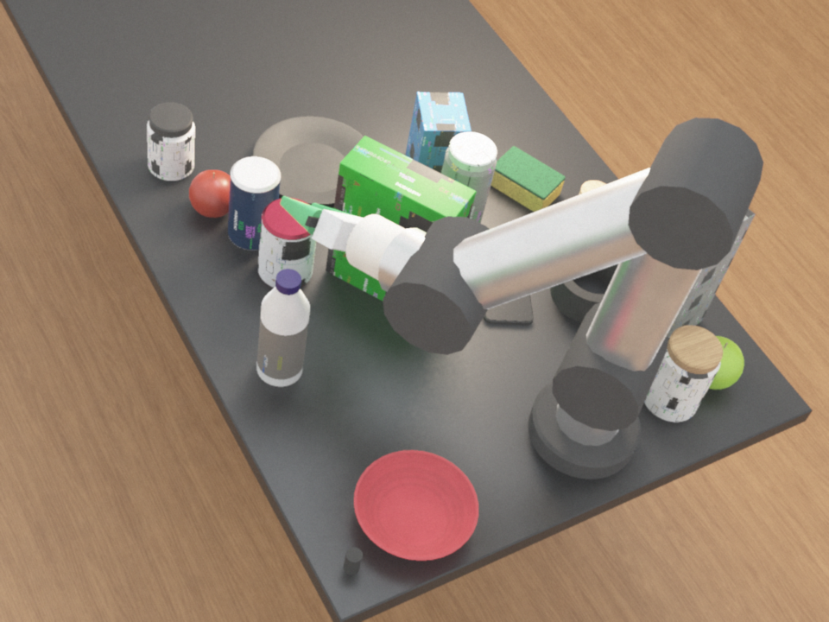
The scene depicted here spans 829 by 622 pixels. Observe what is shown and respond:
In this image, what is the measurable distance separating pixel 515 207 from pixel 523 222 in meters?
0.528

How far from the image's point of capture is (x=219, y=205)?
1760mm

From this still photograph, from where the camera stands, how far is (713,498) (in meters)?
2.385

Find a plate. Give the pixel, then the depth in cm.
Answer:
(307, 155), 189.5 cm

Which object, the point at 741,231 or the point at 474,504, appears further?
the point at 741,231

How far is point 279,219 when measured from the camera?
1.664 metres

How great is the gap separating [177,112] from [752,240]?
4.933 ft

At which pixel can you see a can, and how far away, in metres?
(284, 244), 1.659 metres

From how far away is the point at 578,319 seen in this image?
69.64 inches

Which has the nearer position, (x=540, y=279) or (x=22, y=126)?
(x=540, y=279)

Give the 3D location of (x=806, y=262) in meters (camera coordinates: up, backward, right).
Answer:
(0.106, -2.808, 0.856)

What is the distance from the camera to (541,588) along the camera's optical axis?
2.217 meters

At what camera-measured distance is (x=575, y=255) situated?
133.5cm

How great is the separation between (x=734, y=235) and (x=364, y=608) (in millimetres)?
588

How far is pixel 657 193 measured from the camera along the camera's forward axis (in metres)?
1.251

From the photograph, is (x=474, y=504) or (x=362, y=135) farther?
(x=362, y=135)

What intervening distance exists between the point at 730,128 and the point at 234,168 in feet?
2.240

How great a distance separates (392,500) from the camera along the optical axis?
154.8cm

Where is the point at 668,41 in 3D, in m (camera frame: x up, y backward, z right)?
(0.678, -3.233, 0.639)
